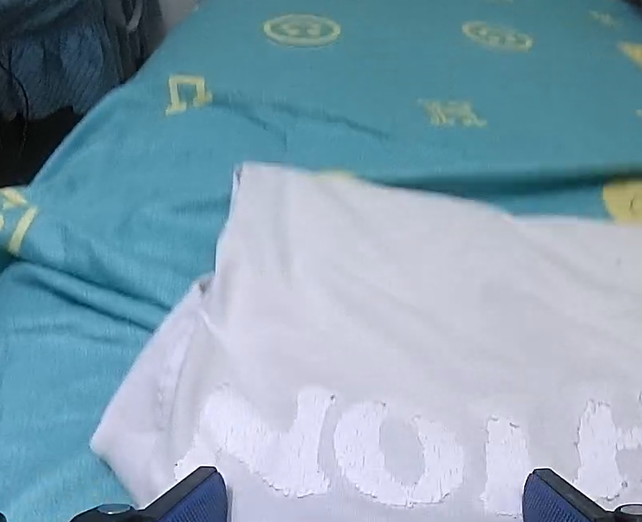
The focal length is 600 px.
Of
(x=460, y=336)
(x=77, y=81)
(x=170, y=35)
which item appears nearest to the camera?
(x=460, y=336)

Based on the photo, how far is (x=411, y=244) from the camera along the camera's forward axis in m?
0.249

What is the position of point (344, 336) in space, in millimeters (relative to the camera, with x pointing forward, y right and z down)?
(209, 8, 26)

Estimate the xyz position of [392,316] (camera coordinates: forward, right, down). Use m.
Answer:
(0.217, 0.026, 0.020)

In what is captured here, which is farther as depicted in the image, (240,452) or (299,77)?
(299,77)

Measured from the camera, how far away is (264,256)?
0.766 feet

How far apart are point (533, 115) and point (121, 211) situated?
303 millimetres

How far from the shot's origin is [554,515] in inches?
4.46

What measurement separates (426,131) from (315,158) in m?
0.085

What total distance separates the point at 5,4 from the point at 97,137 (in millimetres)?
543

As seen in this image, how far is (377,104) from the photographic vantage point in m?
0.420

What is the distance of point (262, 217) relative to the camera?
0.250 m

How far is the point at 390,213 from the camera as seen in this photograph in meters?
0.263

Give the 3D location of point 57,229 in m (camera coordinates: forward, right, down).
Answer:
(0.289, -0.136, -0.019)

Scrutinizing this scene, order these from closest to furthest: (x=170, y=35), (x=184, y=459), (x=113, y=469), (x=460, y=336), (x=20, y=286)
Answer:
(x=184, y=459) → (x=113, y=469) → (x=460, y=336) → (x=20, y=286) → (x=170, y=35)

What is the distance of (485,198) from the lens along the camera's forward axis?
12.79 inches

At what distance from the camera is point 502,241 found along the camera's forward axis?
25.8 centimetres

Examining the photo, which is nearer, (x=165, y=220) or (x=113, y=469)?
(x=113, y=469)

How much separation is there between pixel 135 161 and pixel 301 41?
240mm

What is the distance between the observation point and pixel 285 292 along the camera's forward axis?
0.729 ft

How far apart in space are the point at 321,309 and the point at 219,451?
0.230 feet

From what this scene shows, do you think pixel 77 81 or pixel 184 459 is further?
pixel 77 81

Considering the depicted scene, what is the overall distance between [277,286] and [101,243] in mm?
107
